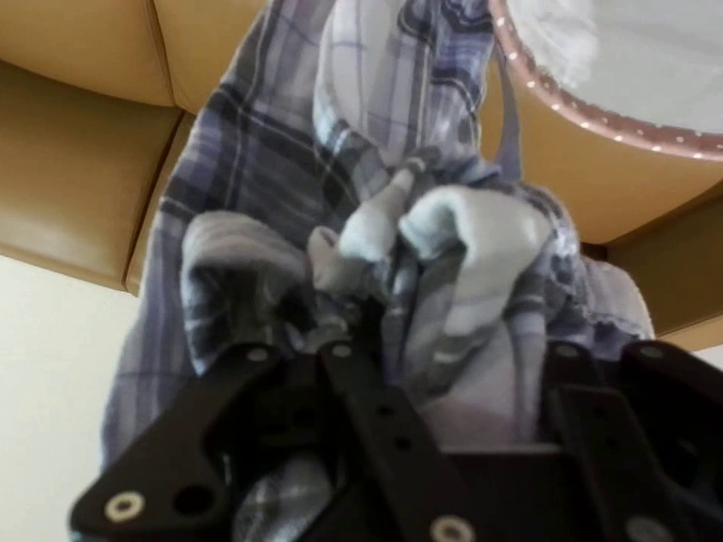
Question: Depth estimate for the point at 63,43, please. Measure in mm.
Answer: Maybe 1110 millimeters.

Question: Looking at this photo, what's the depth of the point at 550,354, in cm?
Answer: 13.0 centimeters from the camera.

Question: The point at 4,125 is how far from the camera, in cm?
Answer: It's roughly 122.1 centimeters from the lens.

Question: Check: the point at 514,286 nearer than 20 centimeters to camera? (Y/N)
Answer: Y

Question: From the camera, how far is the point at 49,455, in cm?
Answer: Somewhere near 131.8 centimeters.

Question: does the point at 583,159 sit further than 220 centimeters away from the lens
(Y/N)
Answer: N

